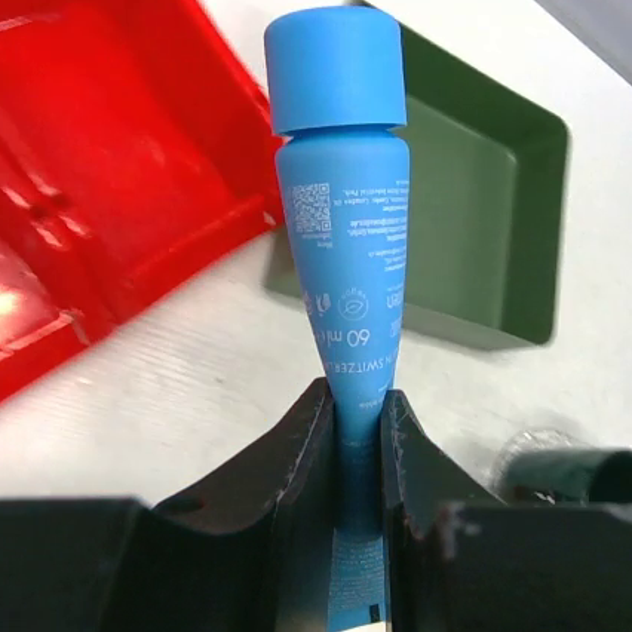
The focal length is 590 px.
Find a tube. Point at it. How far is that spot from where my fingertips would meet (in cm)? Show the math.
Where the fingertips would meet: at (360, 397), depth ≈ 14.9 cm
Tube: at (334, 57), depth ≈ 10.7 cm
Forward = object depth - fingertip depth = 10.7 - 14.9 = -4.2 cm
Right of the fingertips ≈ -0.3 cm
Down from the fingertips ≈ -6.7 cm
Straight-line distance = sqrt(forward^2 + right^2 + down^2) = sqrt((-4.2)^2 + (-0.3)^2 + (-6.7)^2) = 7.9 cm
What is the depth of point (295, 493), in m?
0.08
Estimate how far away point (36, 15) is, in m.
0.32
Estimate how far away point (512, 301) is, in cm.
45.1
